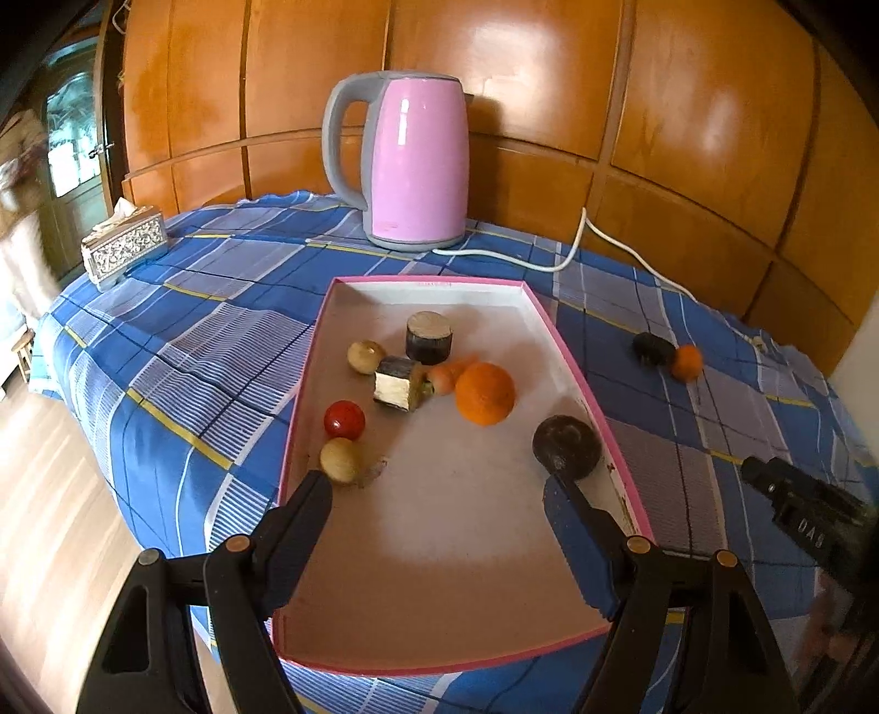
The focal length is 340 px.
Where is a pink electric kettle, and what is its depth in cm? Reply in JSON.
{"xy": [417, 163], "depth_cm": 33.9}
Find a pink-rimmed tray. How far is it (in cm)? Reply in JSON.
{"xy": [513, 334], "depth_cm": 29.7}
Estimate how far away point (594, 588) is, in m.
0.066
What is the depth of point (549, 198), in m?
0.481
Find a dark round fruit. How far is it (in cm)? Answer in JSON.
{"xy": [567, 447], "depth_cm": 18.4}
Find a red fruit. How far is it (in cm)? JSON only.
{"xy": [344, 419], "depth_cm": 19.2}
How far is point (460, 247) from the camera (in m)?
0.439
